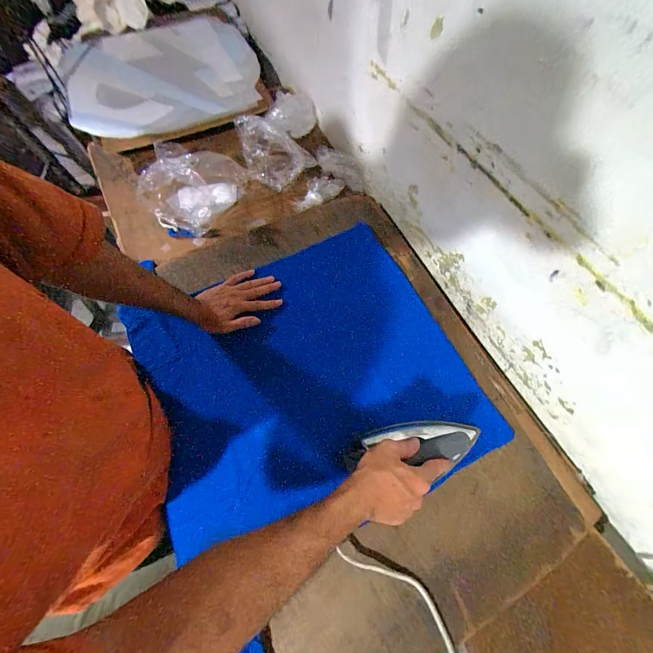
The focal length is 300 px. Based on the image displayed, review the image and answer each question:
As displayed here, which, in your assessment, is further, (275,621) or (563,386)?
(563,386)

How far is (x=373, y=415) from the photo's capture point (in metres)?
0.539

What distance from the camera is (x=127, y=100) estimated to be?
83.9 cm

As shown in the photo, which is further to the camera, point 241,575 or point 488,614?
point 488,614

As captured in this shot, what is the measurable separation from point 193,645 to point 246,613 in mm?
42

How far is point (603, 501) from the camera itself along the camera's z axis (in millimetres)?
504

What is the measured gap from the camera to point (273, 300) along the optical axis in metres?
0.595

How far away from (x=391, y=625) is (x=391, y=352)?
395mm

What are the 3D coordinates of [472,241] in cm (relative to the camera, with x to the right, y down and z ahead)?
(25.4, -14.8, 51.6)

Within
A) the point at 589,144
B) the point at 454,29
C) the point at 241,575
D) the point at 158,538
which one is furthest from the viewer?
the point at 158,538

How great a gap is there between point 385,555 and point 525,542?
0.687 ft

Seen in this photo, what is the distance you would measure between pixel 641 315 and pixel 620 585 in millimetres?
413

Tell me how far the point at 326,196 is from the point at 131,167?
0.524m

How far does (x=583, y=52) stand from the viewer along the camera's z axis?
278 millimetres

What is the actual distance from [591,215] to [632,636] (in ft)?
1.879

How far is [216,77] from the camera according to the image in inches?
32.21

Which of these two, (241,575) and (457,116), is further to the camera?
(457,116)

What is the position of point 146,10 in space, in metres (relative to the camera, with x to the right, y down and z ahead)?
(-0.558, -0.981, 0.919)

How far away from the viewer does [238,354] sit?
566 mm

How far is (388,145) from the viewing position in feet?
2.055

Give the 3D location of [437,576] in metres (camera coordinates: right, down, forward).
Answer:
(0.159, 0.358, 0.424)

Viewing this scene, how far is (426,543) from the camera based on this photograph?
1.464 feet

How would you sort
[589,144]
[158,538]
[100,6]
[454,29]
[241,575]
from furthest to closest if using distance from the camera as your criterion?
1. [100,6]
2. [158,538]
3. [454,29]
4. [589,144]
5. [241,575]
